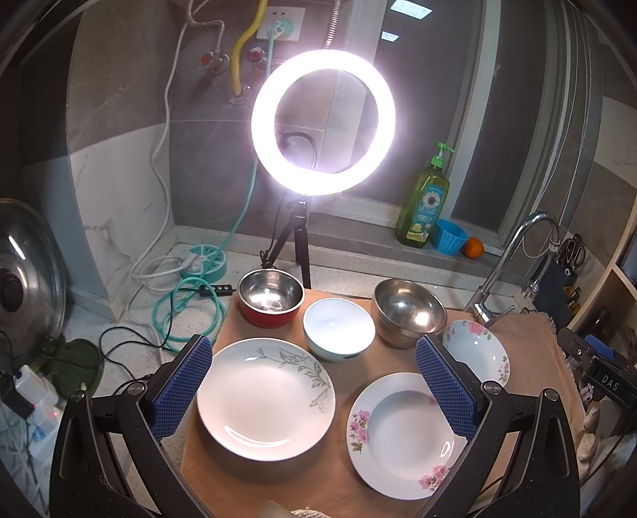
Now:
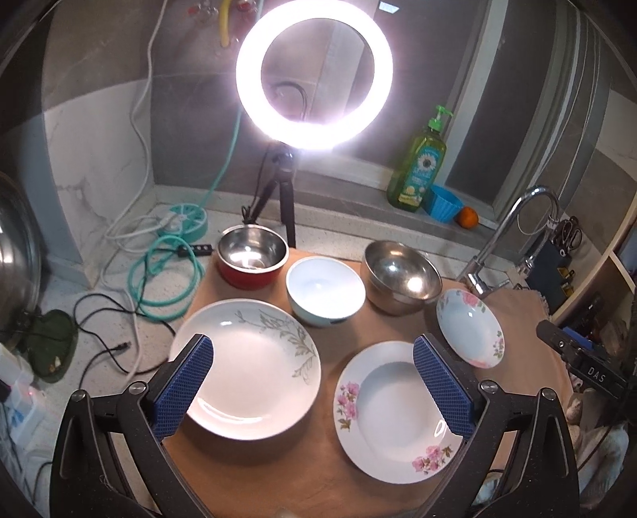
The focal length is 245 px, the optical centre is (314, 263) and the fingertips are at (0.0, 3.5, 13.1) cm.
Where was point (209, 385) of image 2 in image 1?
[233, 413]
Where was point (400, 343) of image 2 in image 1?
[408, 374]
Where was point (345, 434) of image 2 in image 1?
[357, 456]
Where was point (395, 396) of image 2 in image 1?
[404, 421]
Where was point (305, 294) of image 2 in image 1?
[319, 331]
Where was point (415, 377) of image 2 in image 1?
[422, 402]
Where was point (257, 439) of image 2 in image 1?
[276, 460]
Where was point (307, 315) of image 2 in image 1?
[322, 351]
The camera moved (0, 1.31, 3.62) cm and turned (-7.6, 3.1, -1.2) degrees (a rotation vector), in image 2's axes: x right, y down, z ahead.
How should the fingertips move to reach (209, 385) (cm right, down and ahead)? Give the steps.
Match in image 1: (233, 413)
Lens distortion: too large to triangulate
Estimated depth ≈ 23.9 cm
Right of the camera ≈ -12.2 cm
Down from the camera ≈ 14.2 cm
From the fingertips = (right, down, depth) − fingertips = (-12.2, 14.2, 23.9) − (0.0, 3.5, 13.1) = (-12.2, 10.7, 10.8) cm
Is that point where the fingertips would close? no
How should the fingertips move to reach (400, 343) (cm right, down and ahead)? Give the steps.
Match in image 1: (408, 374)
Lens distortion: too large to triangulate
Estimated depth ≈ 32.1 cm
Right of the camera ≈ 12.3 cm
Down from the camera ≈ 11.4 cm
From the fingertips = (right, down, depth) − fingertips = (12.3, 11.4, 32.1) − (0.0, 3.5, 13.1) = (12.3, 7.9, 19.0) cm
Is that point where the fingertips would close? no
